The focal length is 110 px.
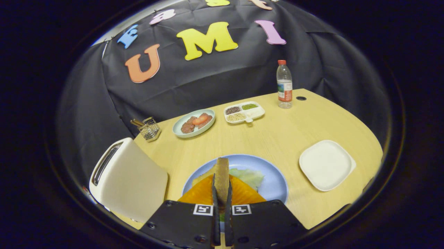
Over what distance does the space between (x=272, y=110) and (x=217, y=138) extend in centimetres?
26.8

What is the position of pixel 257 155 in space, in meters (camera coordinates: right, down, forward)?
(0.081, 0.083, 0.262)

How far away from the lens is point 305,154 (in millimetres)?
207

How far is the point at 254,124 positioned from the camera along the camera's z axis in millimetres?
386

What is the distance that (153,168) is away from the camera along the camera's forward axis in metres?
0.20

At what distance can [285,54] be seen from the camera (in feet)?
1.74

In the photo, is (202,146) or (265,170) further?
(202,146)

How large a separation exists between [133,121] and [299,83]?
105.0 centimetres

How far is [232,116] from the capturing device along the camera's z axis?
44.4cm

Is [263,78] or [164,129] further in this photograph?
[263,78]

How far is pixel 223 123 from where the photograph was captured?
44.5 cm

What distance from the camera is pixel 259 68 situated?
609 mm

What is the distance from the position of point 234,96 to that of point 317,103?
0.52 m

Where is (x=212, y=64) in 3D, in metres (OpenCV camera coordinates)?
(-0.078, -0.441, 0.579)

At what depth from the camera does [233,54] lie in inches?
21.78

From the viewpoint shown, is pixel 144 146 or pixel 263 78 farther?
pixel 263 78

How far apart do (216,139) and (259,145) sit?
5.37 inches
